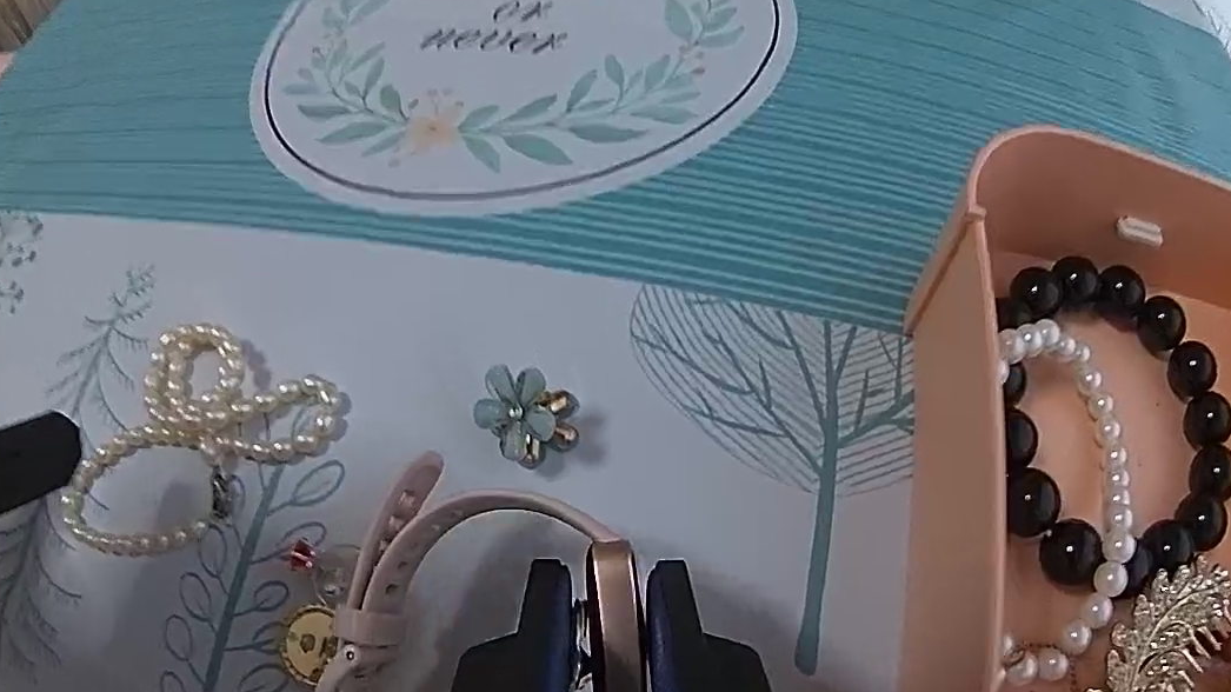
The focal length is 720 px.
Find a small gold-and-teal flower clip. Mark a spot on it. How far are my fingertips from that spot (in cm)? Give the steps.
Where the fingertips would meet: pixel (608, 609), depth ≈ 12.9 cm
Small gold-and-teal flower clip: pixel (527, 416), depth ≈ 15.6 cm
Forward = object depth - fingertip depth = 15.6 - 12.9 = 2.7 cm
Right of the fingertips ≈ -1.7 cm
Down from the fingertips ≈ -3.5 cm
Distance = √(forward² + right² + down²) = √(2.7² + (-1.7)² + (-3.5)²) = 4.7 cm
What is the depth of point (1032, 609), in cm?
13.7
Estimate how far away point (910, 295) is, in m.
0.176
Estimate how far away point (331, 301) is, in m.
0.187
